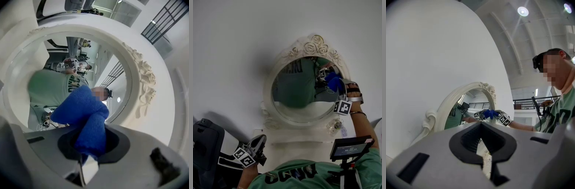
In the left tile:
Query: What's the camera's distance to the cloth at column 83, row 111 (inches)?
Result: Maybe 4.0 in.
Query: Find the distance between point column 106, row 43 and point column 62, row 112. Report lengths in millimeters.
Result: Roughly 328 mm in a straight line.
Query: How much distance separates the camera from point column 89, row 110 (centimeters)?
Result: The depth is 10.3 cm.
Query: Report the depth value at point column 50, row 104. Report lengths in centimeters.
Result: Roughly 51.3 cm.
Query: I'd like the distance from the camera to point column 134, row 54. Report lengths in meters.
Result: Maybe 0.163 m.
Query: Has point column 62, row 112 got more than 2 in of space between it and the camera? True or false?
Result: True.
